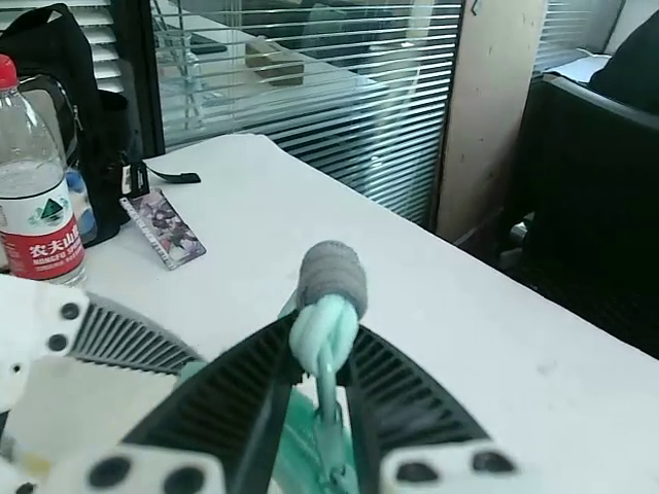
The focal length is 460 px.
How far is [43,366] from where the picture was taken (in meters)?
0.39

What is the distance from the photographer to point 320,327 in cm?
11.7

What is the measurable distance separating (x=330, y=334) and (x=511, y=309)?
1.424 ft

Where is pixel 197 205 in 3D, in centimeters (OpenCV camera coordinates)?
(-19.2, -5.6, 62.8)

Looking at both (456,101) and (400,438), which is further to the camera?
(456,101)

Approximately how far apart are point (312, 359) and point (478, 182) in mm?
1216

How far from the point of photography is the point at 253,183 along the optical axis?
0.69 meters

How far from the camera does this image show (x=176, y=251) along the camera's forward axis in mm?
521

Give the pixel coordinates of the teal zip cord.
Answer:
(321,331)

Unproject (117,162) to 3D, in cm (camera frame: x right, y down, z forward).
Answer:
(-24.5, -9.4, 51.6)

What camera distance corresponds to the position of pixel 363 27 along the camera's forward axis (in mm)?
932

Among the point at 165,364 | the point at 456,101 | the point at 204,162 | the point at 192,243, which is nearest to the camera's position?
the point at 165,364

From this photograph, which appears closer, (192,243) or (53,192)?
(53,192)

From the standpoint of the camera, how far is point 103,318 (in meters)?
0.17

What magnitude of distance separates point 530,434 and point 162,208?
0.45 metres

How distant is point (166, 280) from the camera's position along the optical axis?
49.6 cm

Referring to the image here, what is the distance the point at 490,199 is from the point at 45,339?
4.243ft

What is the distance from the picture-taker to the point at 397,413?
0.09 meters
